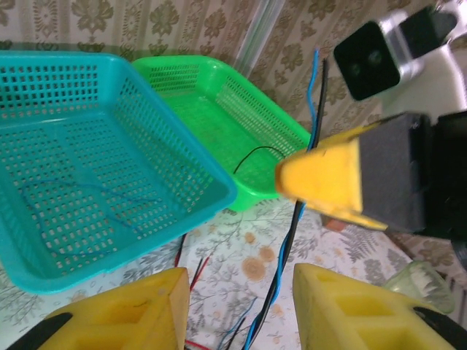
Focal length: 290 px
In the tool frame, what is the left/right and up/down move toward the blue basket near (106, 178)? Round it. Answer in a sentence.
It's 21 centimetres left and 12 centimetres down in the gripper's frame.
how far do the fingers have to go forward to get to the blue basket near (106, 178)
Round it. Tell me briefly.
33 centimetres more.
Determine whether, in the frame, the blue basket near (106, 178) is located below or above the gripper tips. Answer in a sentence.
The blue basket near (106, 178) appears above the gripper tips in the frame.
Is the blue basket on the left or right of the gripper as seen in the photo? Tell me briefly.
left
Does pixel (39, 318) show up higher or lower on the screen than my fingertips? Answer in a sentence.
In the photo, pixel (39, 318) appears lower than the fingertips.
